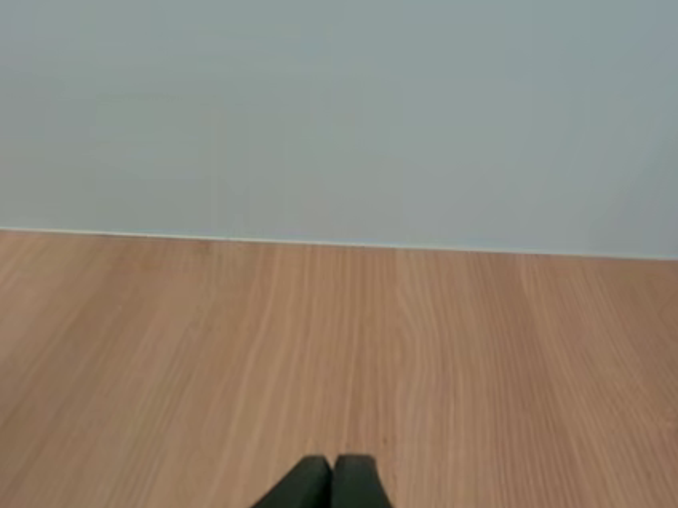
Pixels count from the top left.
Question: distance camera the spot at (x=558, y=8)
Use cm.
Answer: Around 34.4 cm

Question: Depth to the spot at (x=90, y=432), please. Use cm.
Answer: Around 29.1 cm

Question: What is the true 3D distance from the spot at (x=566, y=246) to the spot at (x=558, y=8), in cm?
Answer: Around 15.7 cm

